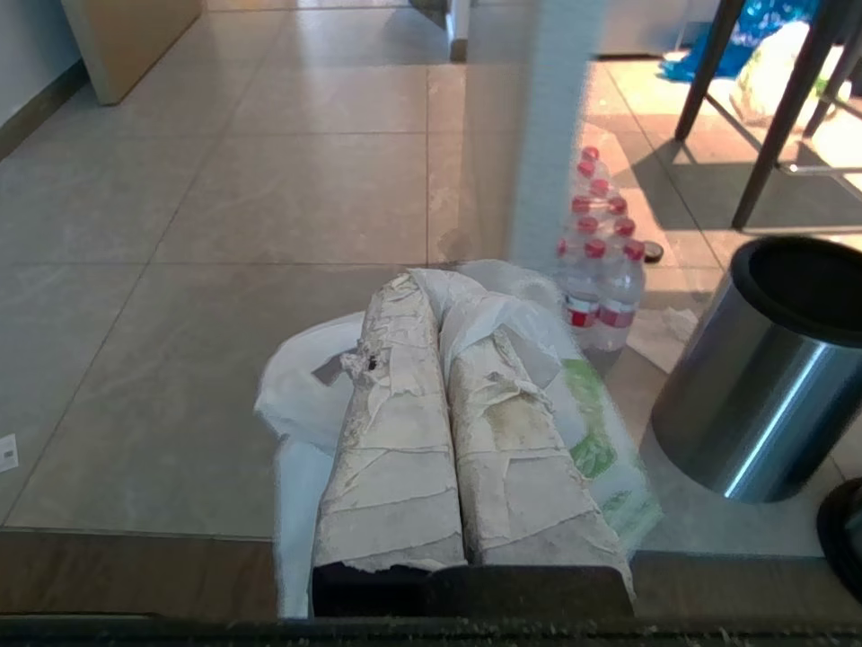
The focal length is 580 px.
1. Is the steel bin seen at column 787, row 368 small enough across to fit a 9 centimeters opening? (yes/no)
no
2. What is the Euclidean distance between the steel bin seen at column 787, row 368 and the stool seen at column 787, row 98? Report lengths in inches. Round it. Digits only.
28
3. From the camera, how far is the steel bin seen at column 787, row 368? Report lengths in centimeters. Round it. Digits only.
67
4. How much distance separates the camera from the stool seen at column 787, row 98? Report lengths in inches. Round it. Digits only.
43
